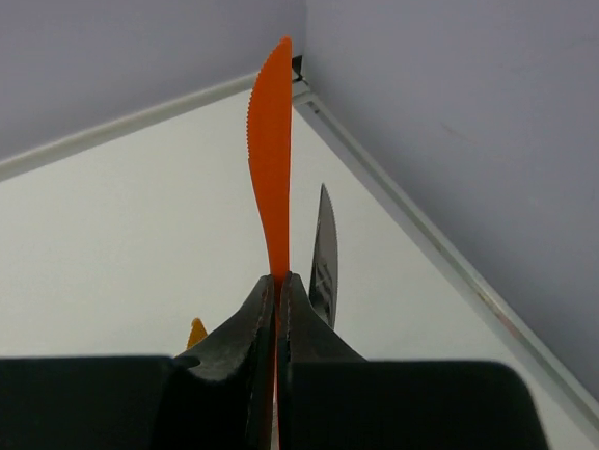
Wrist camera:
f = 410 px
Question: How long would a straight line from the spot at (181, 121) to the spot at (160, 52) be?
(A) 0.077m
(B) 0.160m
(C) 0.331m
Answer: A

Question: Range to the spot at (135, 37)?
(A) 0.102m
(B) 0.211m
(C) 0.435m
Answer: C

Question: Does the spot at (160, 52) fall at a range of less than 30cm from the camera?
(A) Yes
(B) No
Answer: B

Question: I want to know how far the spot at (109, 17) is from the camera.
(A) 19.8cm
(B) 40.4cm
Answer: B

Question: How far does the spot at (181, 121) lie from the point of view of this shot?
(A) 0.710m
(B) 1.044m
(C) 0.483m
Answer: C

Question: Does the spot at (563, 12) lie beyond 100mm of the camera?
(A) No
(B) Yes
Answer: B

